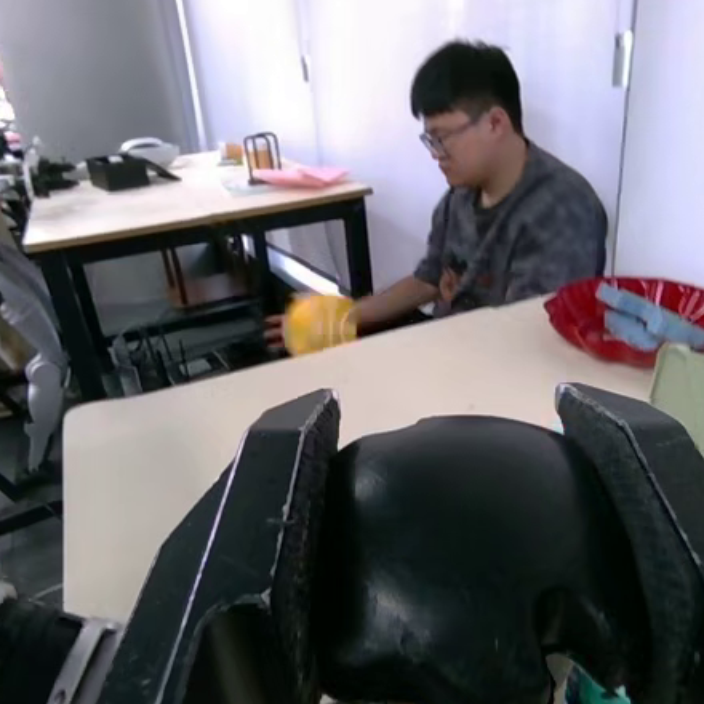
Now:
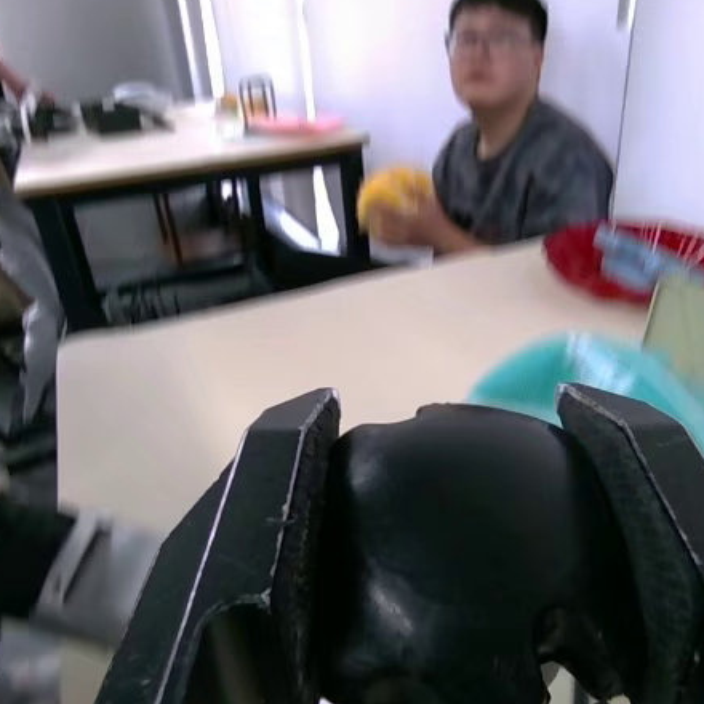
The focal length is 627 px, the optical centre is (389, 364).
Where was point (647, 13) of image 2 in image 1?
[641, 75]
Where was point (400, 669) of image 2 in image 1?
on the gripper
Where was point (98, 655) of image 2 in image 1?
out of view
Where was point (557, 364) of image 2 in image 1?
hidden
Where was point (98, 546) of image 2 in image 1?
[103, 649]
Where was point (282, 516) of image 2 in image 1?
on the gripper
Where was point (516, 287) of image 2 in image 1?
[518, 345]
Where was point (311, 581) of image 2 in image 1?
on the gripper
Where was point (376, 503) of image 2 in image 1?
on the gripper
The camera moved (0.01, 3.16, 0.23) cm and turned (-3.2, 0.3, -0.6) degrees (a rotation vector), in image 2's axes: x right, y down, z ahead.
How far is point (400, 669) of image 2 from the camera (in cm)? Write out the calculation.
Same point in image 1: it moves with the camera, so can't triangulate
Depth ≈ 6.3 cm
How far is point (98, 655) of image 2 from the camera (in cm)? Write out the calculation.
Same point in image 1: out of view, so can't triangulate
Depth ≈ 37.0 cm
